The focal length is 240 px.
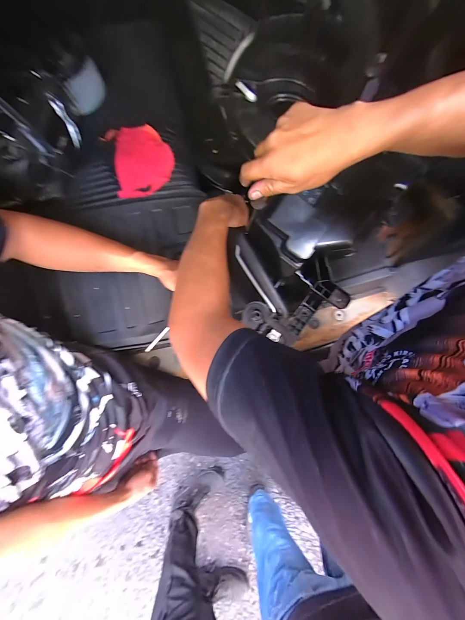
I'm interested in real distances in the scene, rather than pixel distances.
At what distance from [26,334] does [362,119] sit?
531 millimetres

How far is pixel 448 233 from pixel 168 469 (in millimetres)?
1504

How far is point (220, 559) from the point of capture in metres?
1.179

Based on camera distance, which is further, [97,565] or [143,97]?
[97,565]

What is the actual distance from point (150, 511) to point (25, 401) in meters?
1.270

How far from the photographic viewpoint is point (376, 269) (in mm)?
604

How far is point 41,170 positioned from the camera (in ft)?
1.583

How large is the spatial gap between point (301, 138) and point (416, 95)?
0.125 metres

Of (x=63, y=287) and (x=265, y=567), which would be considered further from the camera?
(x=265, y=567)

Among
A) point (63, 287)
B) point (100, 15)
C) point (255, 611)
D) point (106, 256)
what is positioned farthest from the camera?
point (255, 611)

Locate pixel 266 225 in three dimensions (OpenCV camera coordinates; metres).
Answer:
(0.065, -0.162, 0.466)

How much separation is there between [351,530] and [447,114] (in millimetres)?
383

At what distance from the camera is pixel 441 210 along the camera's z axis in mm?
663

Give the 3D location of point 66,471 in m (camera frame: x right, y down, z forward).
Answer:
(-0.314, 0.305, 0.459)

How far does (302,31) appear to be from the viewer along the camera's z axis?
535mm

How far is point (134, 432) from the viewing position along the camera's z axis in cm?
52.0

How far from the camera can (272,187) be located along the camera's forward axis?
316mm

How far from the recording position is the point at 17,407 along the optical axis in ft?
1.035

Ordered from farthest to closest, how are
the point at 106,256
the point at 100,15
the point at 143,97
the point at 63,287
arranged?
the point at 143,97
the point at 100,15
the point at 63,287
the point at 106,256

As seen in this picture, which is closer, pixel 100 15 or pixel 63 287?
pixel 63 287

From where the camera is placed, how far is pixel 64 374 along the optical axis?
41.3 centimetres

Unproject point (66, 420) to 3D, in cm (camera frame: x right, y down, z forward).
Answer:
(-27.2, 18.2, 39.8)

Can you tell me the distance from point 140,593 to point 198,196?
1.777 metres
